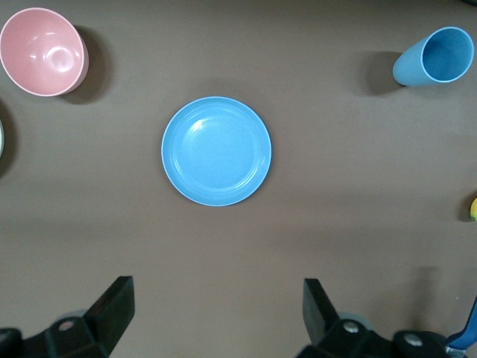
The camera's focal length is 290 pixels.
Input: Please work out how wide the blue plate near (216, 151) is. Measure in mm. A rough figure will do.
Output: about 202 mm
Input: How far is the pink bowl near (42, 51) from where the picture was taken, in mm? A rough figure will do.
Output: about 504 mm
Input: From where this photo was taken, how far away is the blue cup near (434, 57), in mm? A rough figure will do.
Output: about 487 mm
Input: distance from camera to the blue plate near (216, 151), in mm? A rough figure will do.
Output: about 539 mm
